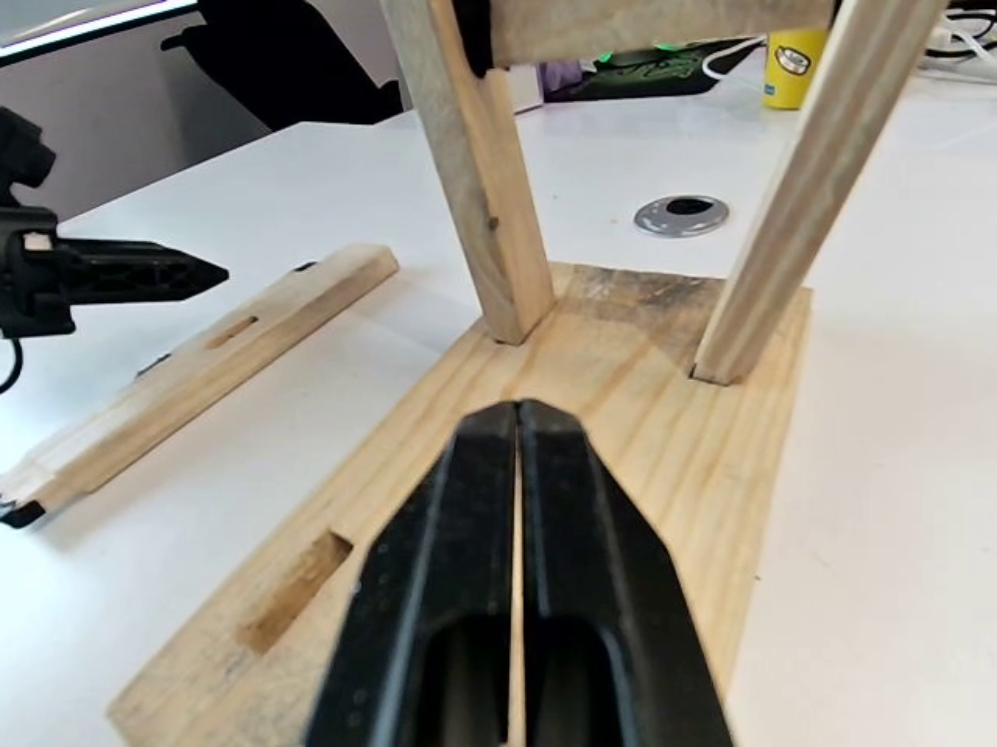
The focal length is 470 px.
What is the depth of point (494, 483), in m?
0.069
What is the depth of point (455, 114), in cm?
15.7
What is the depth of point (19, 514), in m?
0.205
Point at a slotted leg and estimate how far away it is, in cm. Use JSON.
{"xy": [877, 42], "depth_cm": 10.0}
